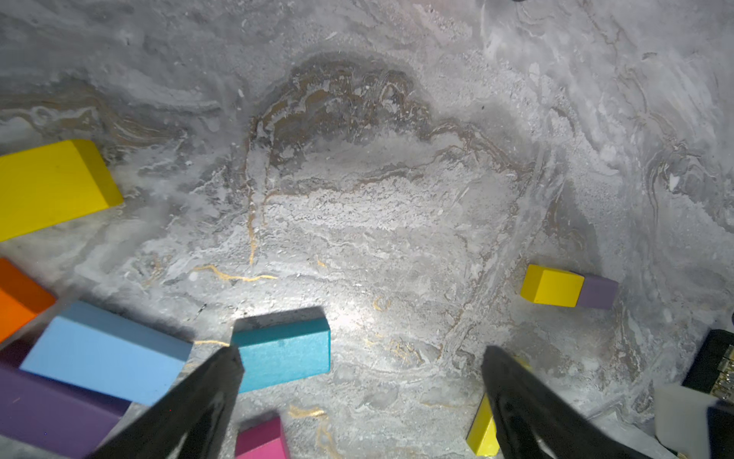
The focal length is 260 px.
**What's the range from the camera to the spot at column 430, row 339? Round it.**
21 centimetres

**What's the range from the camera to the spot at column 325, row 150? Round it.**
16 centimetres

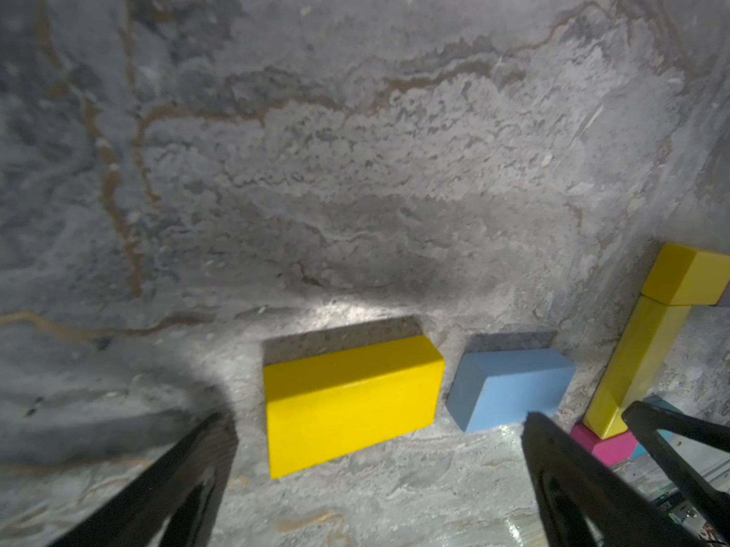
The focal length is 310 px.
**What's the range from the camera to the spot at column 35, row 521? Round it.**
9 centimetres

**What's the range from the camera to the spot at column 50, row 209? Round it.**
7 centimetres

